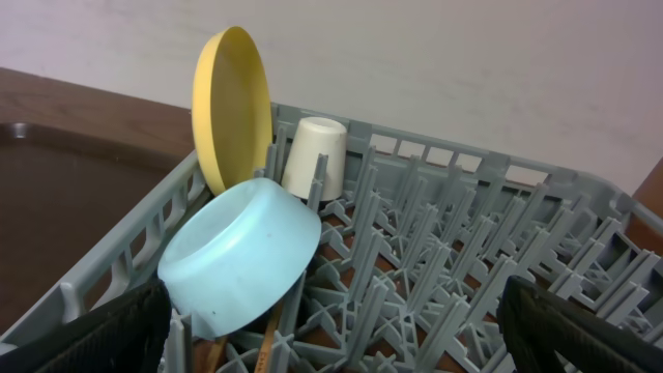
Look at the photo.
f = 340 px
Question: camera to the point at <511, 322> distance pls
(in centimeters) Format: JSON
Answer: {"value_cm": 9.0}

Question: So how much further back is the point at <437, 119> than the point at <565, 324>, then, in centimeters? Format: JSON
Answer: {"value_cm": 52.2}

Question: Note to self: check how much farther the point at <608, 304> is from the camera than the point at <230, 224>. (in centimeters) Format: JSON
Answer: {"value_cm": 14.0}

